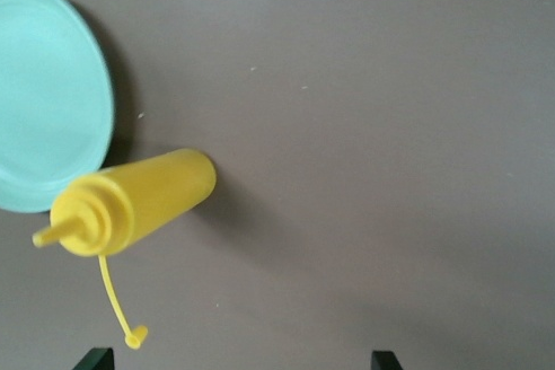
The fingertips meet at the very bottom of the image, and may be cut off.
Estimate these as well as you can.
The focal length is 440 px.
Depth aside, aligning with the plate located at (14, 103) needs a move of 223 millimetres to the left and 121 millimetres up.
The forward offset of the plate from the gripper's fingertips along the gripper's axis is 244 millimetres.
